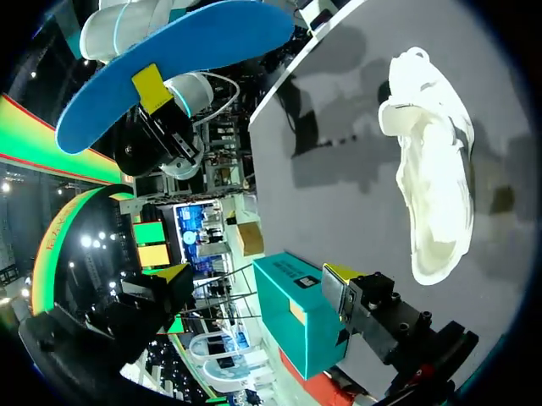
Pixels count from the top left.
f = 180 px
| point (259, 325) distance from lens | 4.22m |
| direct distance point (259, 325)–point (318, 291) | 5.06m |
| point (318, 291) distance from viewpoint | 0.36m |
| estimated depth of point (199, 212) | 6.44m |
